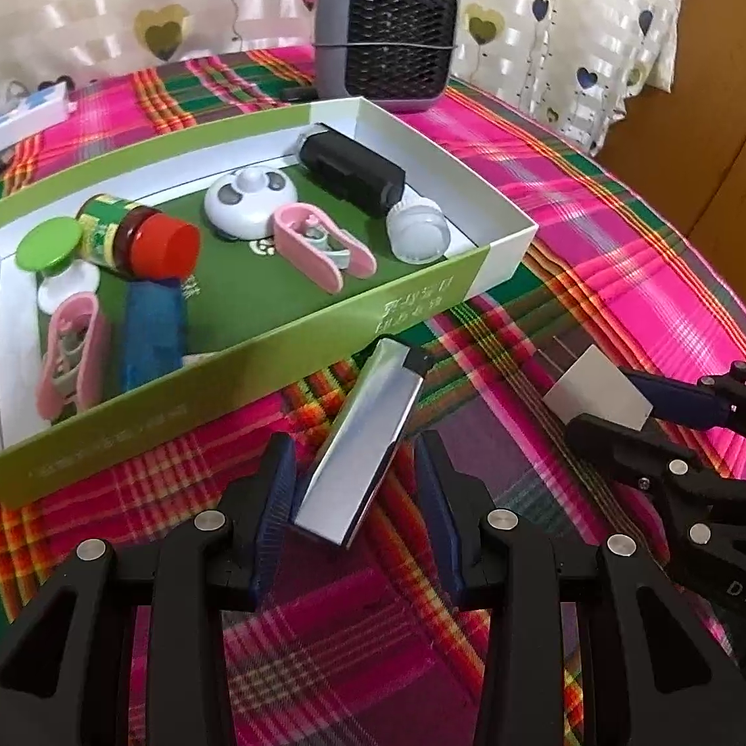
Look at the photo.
If a loop walks image rows from top to bottom, which of the red-capped bottle located at (x=136, y=234) or the silver lighter does it hit last?
The silver lighter.

Which horizontal direction in the image must a gripper holding the red-capped bottle located at (x=136, y=234) go to deliver it to the silver lighter, left or right?
Right.

If you scanned the image starting at its right edge, which would you reach last, the silver lighter or the red-capped bottle located at (x=136, y=234)?
The red-capped bottle.

